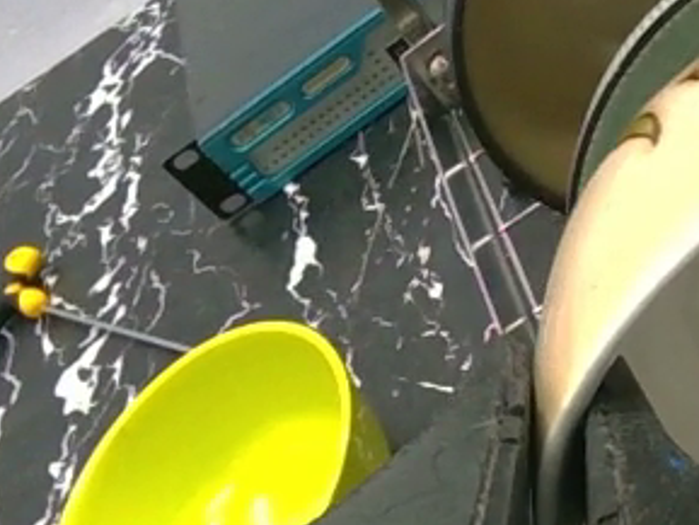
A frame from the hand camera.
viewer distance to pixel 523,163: 26 centimetres
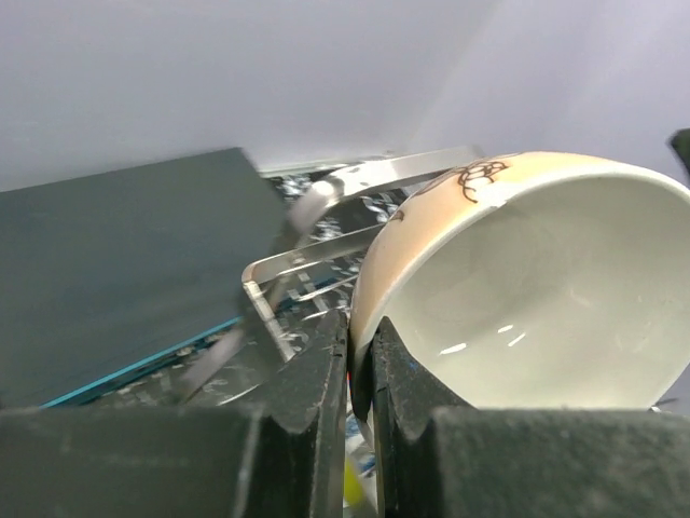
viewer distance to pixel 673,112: 64 centimetres
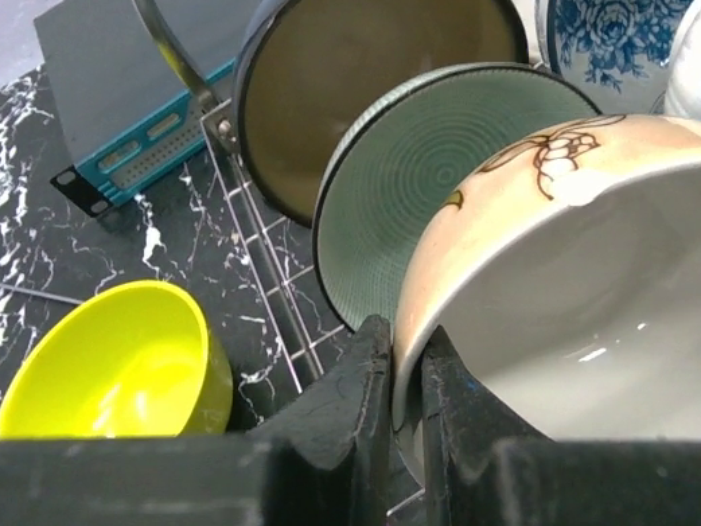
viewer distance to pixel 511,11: 23 centimetres
